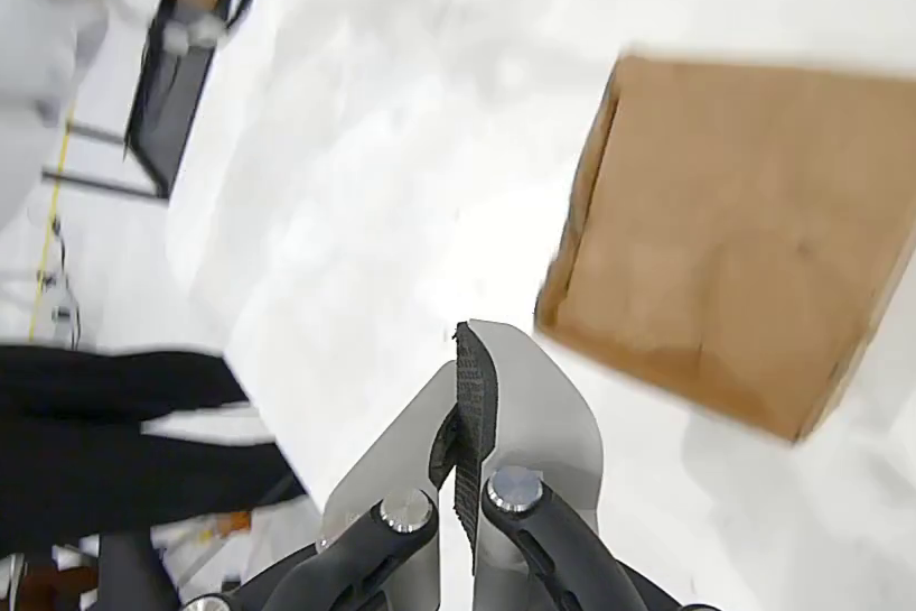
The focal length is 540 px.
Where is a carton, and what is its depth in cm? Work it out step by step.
Pixel: (757, 234)
Edges: (678, 397), (800, 66)
Size in the image = √((800 - 678)² + (397 - 66)²) = 353 px
Physical size ≈ 8.4 cm
Depth = focal length × physical size / size in the image = 540 × 8.4 / 353 = 12.8 cm
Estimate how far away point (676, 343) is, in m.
0.143
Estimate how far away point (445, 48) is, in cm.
28.7
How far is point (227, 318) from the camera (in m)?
0.432
